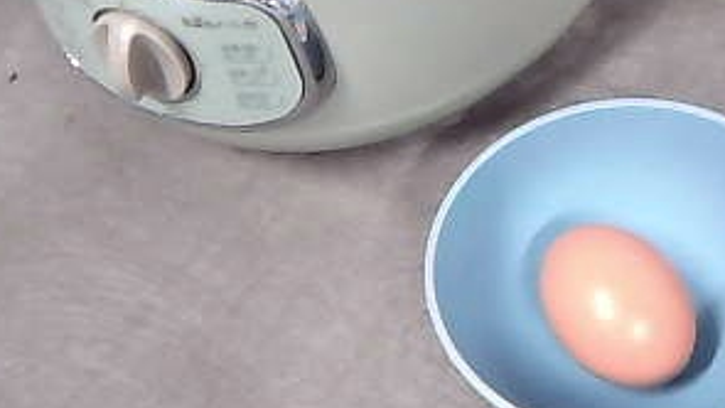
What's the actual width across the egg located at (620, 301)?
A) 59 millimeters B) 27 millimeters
A
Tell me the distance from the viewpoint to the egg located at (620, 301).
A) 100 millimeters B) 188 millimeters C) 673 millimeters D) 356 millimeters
D
